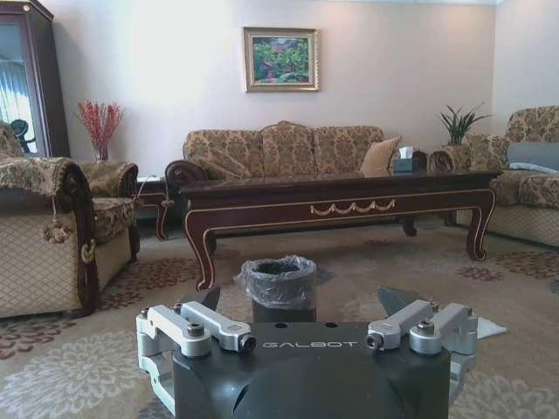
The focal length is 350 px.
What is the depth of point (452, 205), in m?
1.84
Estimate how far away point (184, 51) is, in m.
3.50
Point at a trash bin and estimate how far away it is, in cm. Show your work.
Location: (280, 285)
Opposite edges: (244, 288), (314, 288)
Size in pixels = 314 − 244 = 70 px
Actual size ≈ 22.7 cm
Distance = focal length × actual size / size in pixels = 350 × 22.7 / 70 = 113.5 cm
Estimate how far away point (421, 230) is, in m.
2.84
